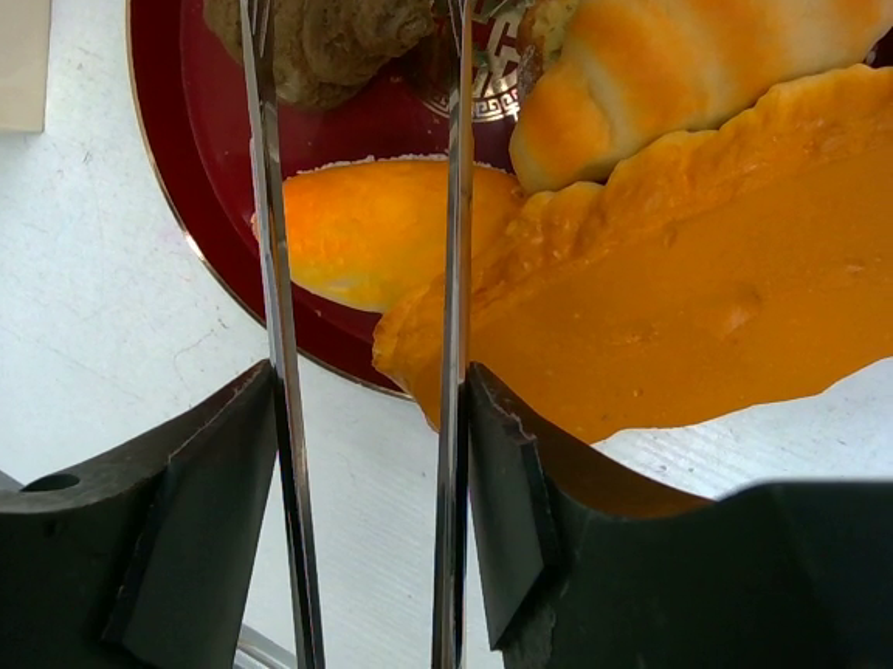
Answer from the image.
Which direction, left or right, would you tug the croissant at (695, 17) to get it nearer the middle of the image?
Left
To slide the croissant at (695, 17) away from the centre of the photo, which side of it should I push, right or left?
Left
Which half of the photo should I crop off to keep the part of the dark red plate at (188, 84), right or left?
Right
